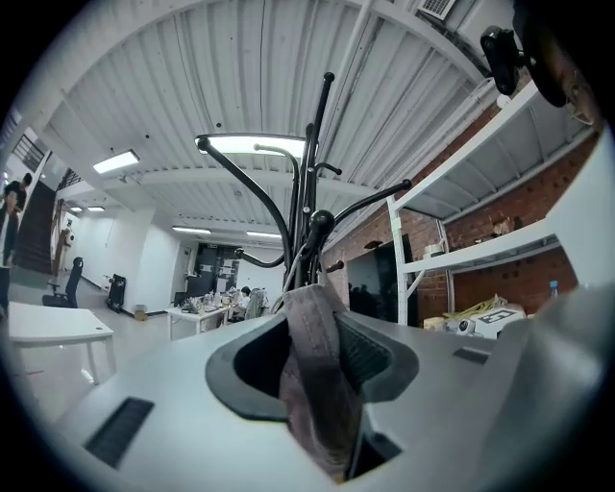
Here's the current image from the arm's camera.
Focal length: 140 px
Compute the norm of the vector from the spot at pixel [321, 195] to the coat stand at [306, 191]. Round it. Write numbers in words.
two hundred forty-three centimetres
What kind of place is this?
It's a large indoor workspace with white desks, metal shelving and a brick wall.
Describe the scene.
A fisheye view shows a black stand with curved arms rising in the middle of a bright, open workspace, with a greyish strip of fabric in front of it. White shelves stand against a brick wall on the right, while desks, chairs and a few people are visible further back and to the left. Long lights hang below a white corrugated ceiling.
